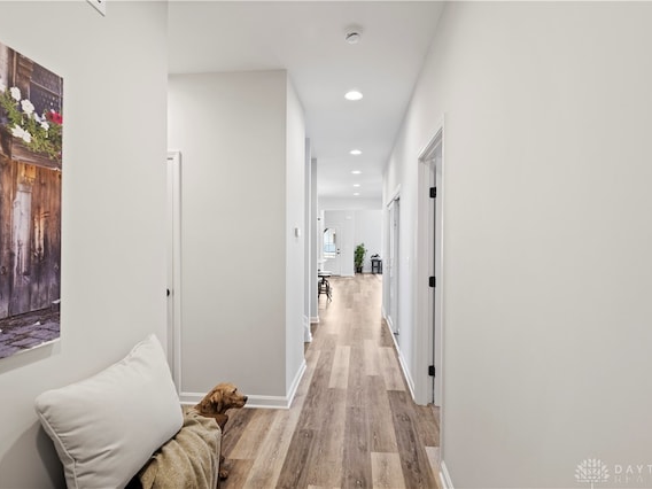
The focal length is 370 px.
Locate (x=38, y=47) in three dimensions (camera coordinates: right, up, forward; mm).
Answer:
(-854, 586, 1122)

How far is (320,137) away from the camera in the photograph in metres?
4.96

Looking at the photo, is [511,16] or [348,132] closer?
[511,16]

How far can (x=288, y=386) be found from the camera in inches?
123

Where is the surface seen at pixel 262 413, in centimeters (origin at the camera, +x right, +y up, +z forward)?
(-50, -134, 294)

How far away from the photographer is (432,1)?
2.09 meters

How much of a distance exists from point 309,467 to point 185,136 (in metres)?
2.60

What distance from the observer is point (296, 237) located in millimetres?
3520

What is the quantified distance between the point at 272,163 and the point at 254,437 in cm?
203

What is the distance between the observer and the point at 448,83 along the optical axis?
6.70 feet

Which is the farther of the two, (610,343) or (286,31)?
(286,31)

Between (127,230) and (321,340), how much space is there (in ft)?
12.8

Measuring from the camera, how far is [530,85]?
1.08 metres

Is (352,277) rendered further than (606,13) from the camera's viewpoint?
Yes

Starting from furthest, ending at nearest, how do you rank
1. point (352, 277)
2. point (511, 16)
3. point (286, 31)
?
point (352, 277) → point (286, 31) → point (511, 16)

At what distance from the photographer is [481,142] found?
1.51 metres

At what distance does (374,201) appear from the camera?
41.5ft

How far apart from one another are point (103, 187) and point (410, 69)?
96.7 inches

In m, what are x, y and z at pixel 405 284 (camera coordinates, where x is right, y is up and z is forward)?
(0.86, -0.43, 3.96)

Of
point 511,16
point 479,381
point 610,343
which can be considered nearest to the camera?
point 610,343

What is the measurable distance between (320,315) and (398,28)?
5.26m

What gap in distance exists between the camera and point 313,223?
5.78 metres

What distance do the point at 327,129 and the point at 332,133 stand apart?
207mm
